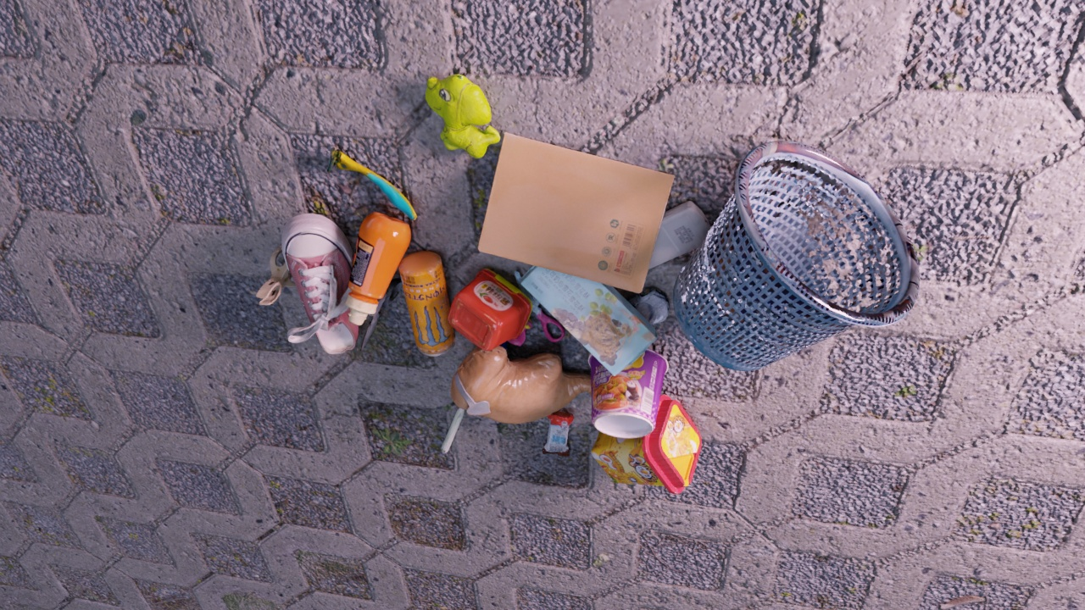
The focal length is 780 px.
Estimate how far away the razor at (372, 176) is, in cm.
99.0
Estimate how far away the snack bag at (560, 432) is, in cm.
120.6
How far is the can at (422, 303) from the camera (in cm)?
107.5
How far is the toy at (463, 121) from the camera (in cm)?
90.2
